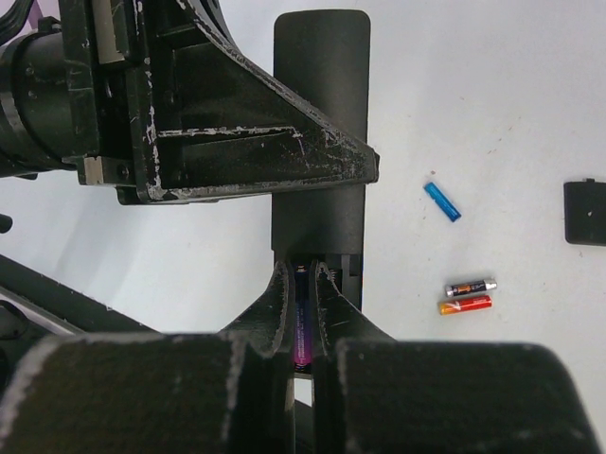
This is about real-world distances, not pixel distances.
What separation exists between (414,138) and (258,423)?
365 millimetres

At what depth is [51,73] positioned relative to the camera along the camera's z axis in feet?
0.45

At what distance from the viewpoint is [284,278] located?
4.83 inches

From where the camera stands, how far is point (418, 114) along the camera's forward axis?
38.1cm

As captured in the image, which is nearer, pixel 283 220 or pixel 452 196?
pixel 283 220

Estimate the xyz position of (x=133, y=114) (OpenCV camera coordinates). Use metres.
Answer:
(-0.062, -0.041, 0.131)

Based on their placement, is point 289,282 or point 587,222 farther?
point 587,222

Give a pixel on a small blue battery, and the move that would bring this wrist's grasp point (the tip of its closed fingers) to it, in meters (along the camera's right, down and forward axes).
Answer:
[442, 201], offset (0.128, -0.043, 0.195)

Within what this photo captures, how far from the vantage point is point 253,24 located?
1.514ft

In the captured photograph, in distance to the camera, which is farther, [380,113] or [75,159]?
[380,113]

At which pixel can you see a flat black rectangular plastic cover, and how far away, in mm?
(585, 213), 317 mm

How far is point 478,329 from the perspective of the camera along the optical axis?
1.049 feet

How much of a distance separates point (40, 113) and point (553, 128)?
0.40 m

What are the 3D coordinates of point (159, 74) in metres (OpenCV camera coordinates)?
(-0.054, -0.057, 0.134)

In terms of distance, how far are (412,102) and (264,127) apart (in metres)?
0.29

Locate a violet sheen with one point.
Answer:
(301, 326)

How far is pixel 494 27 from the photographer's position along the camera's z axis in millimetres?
386

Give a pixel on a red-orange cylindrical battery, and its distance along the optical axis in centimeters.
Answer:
[465, 305], 31.8 centimeters

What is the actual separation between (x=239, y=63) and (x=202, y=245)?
29.1cm

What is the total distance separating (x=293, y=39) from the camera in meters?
0.14

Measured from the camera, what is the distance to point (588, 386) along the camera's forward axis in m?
0.29
